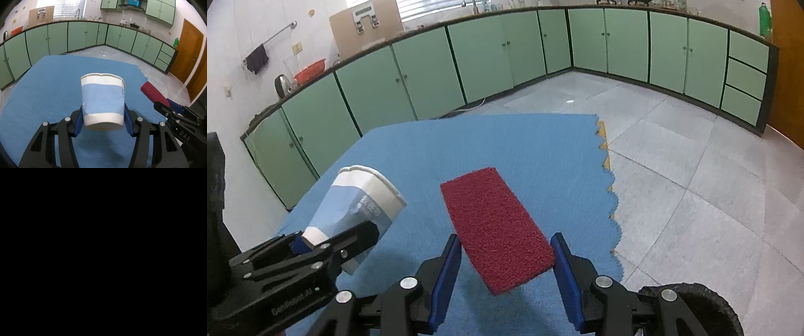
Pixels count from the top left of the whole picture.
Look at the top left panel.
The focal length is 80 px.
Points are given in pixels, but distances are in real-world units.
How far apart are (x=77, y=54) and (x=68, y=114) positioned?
1.64 m

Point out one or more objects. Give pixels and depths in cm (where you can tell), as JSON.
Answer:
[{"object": "wooden door", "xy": [187, 51]}, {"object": "blue mat", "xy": [51, 84], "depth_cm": 20.9}, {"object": "blue-and-white paper cup", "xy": [103, 103], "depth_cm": 8.2}]

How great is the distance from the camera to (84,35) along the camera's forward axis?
152.4 centimetres

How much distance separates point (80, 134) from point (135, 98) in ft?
0.56

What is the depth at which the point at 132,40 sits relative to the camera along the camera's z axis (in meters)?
1.76

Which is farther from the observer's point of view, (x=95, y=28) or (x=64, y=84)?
(x=95, y=28)

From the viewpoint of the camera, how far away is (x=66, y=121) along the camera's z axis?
6.6cm

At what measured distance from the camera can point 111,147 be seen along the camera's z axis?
118 mm

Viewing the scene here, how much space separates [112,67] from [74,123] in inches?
11.20

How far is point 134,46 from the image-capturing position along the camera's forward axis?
71.77 inches

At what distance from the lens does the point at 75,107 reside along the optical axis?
0.17 m

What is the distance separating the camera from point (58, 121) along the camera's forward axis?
0.450 feet

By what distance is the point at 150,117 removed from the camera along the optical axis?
0.570 feet

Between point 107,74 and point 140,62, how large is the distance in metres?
1.99

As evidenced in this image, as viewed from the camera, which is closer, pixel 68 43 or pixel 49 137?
pixel 49 137

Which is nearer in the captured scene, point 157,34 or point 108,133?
point 108,133

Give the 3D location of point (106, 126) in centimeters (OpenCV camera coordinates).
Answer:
(0.3, 4.9, 8.3)

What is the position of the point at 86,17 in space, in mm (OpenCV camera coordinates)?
(-519, -1955, 1642)
